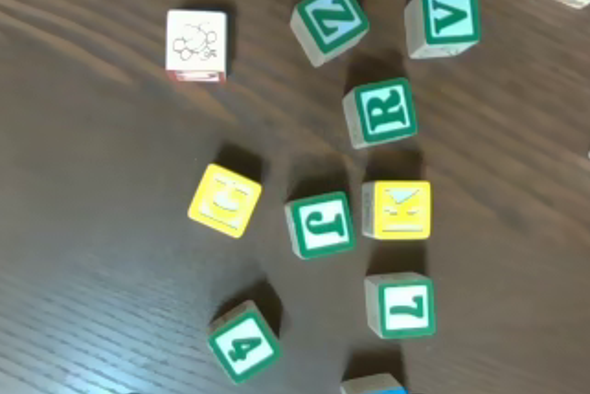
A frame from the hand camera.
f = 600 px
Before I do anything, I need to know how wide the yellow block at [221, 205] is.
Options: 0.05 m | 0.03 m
0.03 m
